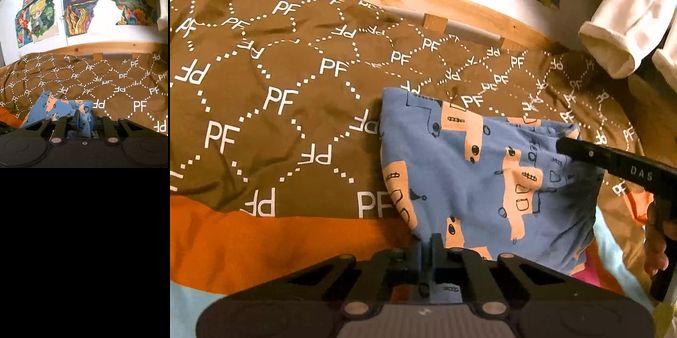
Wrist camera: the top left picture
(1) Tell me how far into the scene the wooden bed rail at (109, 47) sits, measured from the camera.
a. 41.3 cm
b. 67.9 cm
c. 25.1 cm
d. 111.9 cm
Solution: a
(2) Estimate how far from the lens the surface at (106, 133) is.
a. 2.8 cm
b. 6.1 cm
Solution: b
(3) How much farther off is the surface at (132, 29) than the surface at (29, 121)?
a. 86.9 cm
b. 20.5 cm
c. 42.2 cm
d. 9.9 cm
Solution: b
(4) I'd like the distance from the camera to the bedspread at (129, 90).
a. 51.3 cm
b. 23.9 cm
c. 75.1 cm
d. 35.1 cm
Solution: b
